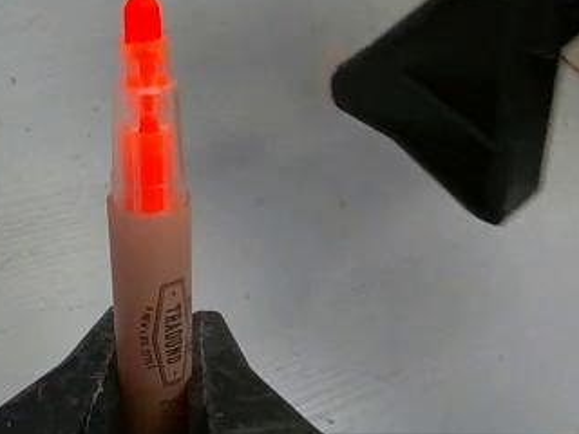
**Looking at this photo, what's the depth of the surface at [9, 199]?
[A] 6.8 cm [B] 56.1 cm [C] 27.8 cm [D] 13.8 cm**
[C] 27.8 cm

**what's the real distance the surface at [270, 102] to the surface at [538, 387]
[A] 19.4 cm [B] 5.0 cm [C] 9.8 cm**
[A] 19.4 cm

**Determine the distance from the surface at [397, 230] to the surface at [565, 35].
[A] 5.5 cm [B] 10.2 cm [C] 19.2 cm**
[C] 19.2 cm

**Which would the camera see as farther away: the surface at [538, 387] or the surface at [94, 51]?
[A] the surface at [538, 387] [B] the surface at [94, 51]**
[A] the surface at [538, 387]

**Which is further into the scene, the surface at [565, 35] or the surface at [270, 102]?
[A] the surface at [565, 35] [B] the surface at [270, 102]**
[B] the surface at [270, 102]

